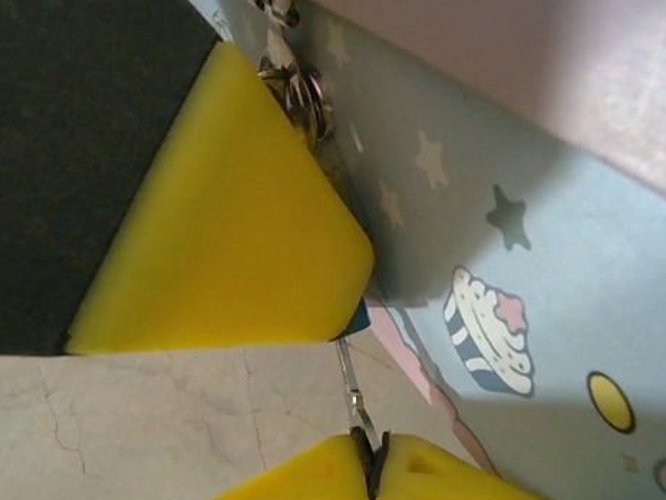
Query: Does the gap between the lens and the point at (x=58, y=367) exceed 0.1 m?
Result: yes
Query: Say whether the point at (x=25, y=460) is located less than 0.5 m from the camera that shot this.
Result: yes
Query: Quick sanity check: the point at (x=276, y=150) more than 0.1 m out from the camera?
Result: no
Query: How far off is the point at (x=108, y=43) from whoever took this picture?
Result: The point at (x=108, y=43) sits about 0.053 m away.
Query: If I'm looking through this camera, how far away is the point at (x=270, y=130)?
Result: Somewhere near 0.060 m.
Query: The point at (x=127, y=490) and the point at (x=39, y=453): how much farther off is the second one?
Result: About 0.033 m further away.
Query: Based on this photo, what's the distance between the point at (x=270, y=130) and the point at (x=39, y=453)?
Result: I get 0.225 m.
